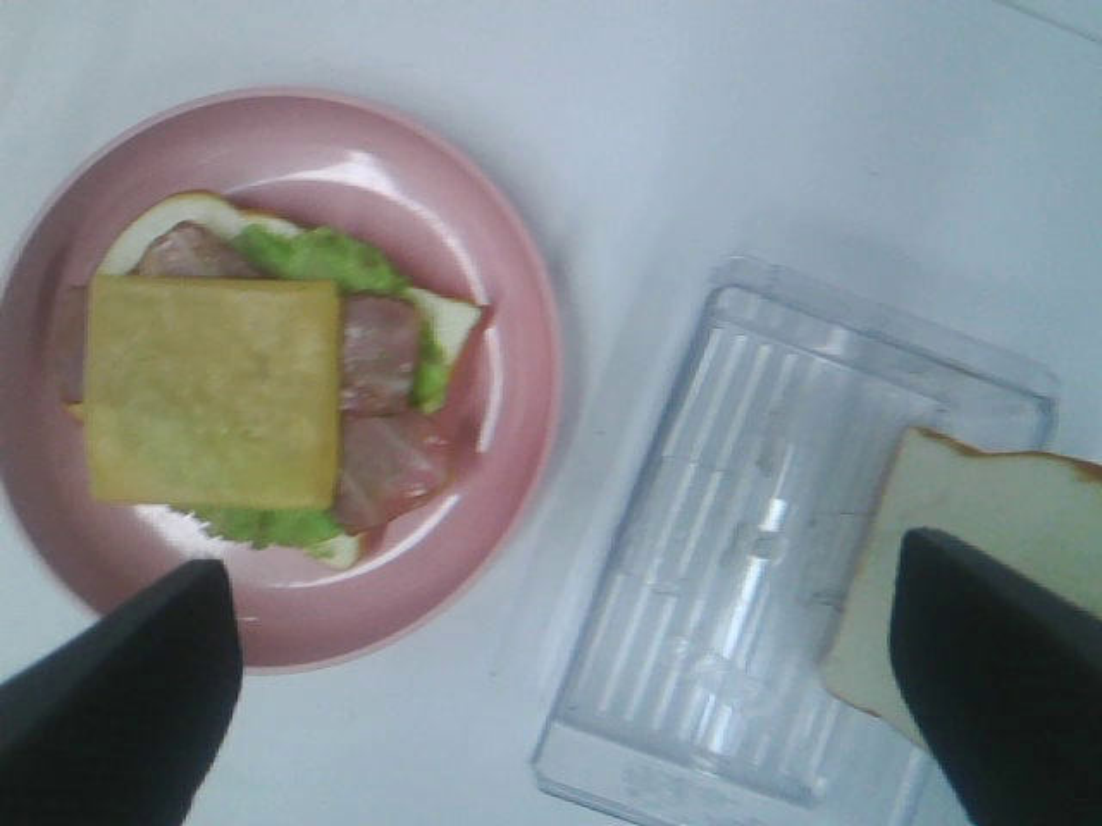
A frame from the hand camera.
what is distance between the yellow cheese square @ 212,377 and the plate @ 315,159
Roughly is fine.
Answer: ~9 cm
Camera distance of the yellow cheese square @ 212,377? Roughly is fine.
Answer: ~30 cm
Checking: how far is the plate @ 315,159 from my camera right now? Roughly is fine.
Answer: ~33 cm
Give your best guess for how wide the yellow cheese square @ 212,377 is. Roughly is fine.
Answer: ~9 cm
